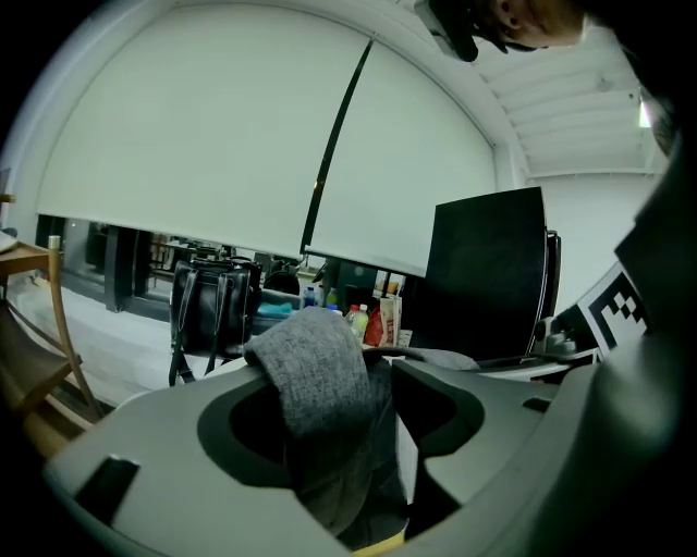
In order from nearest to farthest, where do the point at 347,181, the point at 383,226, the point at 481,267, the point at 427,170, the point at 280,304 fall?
1. the point at 481,267
2. the point at 347,181
3. the point at 383,226
4. the point at 427,170
5. the point at 280,304

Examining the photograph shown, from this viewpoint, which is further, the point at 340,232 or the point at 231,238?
the point at 340,232

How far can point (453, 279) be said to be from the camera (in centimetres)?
44.3

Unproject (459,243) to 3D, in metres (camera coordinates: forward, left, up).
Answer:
(0.438, -0.333, 0.108)

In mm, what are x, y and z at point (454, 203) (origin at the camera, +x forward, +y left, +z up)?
(459, -348, 247)

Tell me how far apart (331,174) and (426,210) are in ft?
1.797

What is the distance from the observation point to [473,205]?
399 mm

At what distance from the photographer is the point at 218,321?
38.0 cm

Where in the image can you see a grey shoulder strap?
(317, 369)

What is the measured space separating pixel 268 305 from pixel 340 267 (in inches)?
22.78

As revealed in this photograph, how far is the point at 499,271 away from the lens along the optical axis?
32.6cm

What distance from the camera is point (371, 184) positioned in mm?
660

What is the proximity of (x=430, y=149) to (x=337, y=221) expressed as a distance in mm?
803

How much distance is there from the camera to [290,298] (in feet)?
3.647

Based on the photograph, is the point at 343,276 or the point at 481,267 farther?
the point at 343,276

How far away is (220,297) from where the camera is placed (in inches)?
15.42

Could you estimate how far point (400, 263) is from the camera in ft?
2.566

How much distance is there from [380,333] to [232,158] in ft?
3.025
